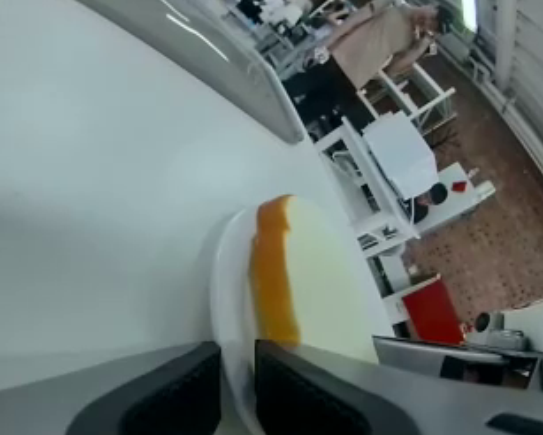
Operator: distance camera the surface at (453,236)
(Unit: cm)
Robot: 285.9 cm
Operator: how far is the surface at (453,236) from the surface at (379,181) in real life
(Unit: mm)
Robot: 2394 mm
